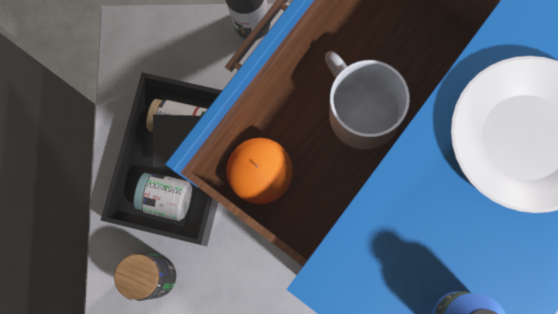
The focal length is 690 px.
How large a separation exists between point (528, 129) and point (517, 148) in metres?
0.02

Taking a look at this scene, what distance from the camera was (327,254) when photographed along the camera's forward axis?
2.230 ft

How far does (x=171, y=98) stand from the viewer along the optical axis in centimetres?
142.3

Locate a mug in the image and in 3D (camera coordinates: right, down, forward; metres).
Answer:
(366, 102), at (0.110, -0.069, 0.866)

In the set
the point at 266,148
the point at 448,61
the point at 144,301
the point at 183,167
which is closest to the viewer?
the point at 183,167

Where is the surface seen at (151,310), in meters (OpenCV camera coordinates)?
(-0.250, 0.302, 1.358)

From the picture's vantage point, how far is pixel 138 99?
4.436 ft

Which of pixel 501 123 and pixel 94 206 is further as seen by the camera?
pixel 94 206

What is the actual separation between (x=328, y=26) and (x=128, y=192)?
0.67 metres

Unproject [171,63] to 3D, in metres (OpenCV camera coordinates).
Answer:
(-0.224, -0.195, 1.439)

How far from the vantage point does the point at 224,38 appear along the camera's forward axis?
4.728 ft

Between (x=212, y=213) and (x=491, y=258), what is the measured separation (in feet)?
2.47

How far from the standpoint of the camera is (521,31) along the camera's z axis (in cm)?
70.5

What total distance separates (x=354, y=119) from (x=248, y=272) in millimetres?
587

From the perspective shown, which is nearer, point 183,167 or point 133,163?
point 183,167

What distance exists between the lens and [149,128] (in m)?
1.36

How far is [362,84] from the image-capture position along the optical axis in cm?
87.0

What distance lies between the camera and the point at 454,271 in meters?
0.67

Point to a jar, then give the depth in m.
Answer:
(145,276), 1.217 m
